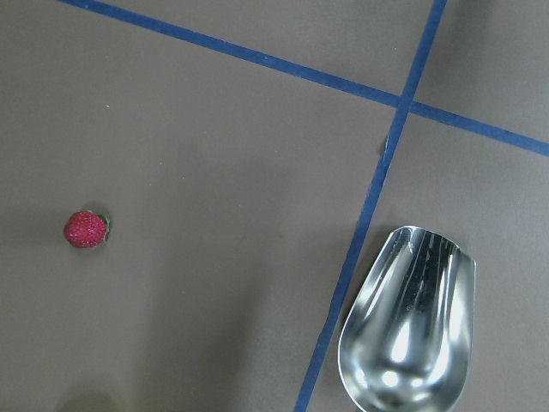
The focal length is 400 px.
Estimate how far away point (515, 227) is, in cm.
33.0
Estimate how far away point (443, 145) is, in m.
0.332
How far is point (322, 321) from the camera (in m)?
0.337
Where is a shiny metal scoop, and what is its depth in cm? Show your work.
Pixel: (405, 348)
Edge pixels: (347, 316), (471, 323)
Size in pixels = sqrt((471 - 347)^2 + (323 - 316)^2) = 124 px
Real size ≈ 9.7 cm
Distance = focal length * real size / size in pixels = 400 * 9.7 / 124 = 31.3 cm
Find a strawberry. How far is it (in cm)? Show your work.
Pixel: (87, 227)
Edge pixels: (86, 210), (86, 247)
Size in pixels = 247 - 210 = 37 px
Real size ≈ 3.1 cm
Distance = focal length * real size / size in pixels = 400 * 3.1 / 37 = 33.5 cm
